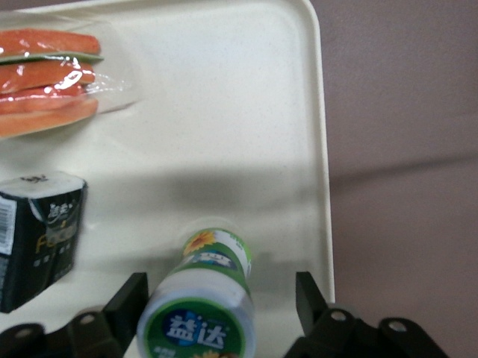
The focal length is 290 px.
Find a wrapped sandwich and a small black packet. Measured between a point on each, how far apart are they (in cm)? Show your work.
Wrapped sandwich: at (48, 78), depth: about 15.4 cm
Small black packet: at (36, 238), depth: about 16.5 cm
Offset across the image: about 9.0 cm
Depth offset = 16.5 - 15.4 = 1.1 cm
Straight-line distance = sqrt(offset across the image^2 + depth offset^2) = sqrt(9.0^2 + 1.1^2) = 9.1 cm
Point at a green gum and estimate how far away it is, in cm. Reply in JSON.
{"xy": [203, 305], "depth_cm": 12.1}
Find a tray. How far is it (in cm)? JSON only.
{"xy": [247, 112], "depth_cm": 19.1}
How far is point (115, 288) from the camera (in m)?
0.22
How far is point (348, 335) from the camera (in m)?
0.09
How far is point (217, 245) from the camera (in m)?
0.18
